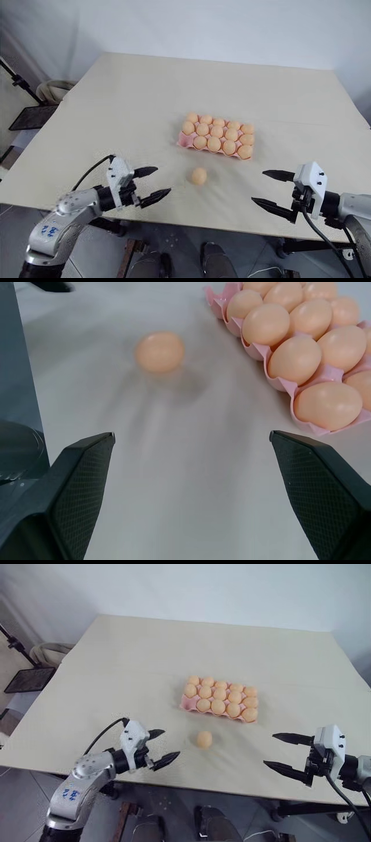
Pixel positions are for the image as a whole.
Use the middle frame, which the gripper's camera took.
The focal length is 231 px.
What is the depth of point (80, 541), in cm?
6.6
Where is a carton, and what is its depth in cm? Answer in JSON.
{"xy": [324, 375], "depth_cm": 20.1}
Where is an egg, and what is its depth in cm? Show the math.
Pixel: (160, 351)
Edge pixels: (135, 352), (183, 352)
Apparent size = 183 - 135 = 48 px
Actual size: about 4.9 cm
Distance from the camera = focal length * actual size / apparent size = 231 * 4.9 / 48 = 23.6 cm
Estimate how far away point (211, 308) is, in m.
0.308
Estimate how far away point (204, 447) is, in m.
0.195
